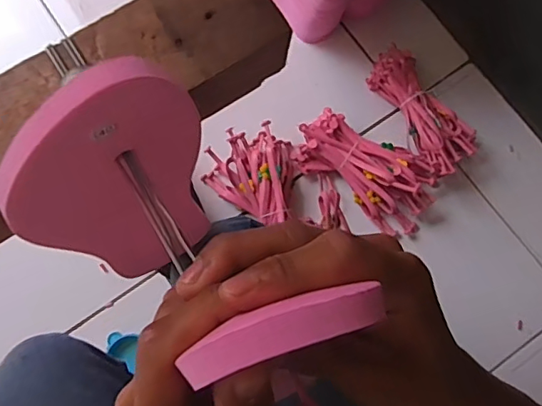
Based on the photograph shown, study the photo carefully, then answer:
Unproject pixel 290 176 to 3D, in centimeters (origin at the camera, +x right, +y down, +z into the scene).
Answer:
(3.0, -4.1, 79.8)

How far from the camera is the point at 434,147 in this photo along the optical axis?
761 mm

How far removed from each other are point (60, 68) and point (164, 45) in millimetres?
49

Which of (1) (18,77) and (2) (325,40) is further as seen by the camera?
(2) (325,40)

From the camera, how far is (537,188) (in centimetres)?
80.7

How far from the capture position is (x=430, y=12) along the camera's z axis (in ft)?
2.831

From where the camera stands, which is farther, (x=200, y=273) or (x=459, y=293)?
(x=459, y=293)

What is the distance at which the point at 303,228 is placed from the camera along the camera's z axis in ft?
0.689

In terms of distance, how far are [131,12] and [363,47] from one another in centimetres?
67.0

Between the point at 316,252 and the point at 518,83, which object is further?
the point at 518,83

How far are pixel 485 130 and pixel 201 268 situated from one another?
29.86 inches

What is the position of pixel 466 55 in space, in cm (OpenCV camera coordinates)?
(31.9, -24.2, 85.6)

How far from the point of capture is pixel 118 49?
24.4 cm

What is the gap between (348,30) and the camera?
33.70 inches

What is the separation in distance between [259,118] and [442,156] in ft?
0.935

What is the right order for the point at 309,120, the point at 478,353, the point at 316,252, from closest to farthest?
the point at 316,252
the point at 478,353
the point at 309,120

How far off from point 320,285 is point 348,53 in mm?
747

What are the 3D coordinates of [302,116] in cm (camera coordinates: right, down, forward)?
(5.1, -13.9, 84.2)

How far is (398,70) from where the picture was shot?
0.794 m

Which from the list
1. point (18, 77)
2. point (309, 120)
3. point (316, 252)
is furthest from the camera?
point (309, 120)

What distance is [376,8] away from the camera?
2.755 ft

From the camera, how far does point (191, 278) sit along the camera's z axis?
0.636 ft

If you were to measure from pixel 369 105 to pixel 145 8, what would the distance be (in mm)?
637
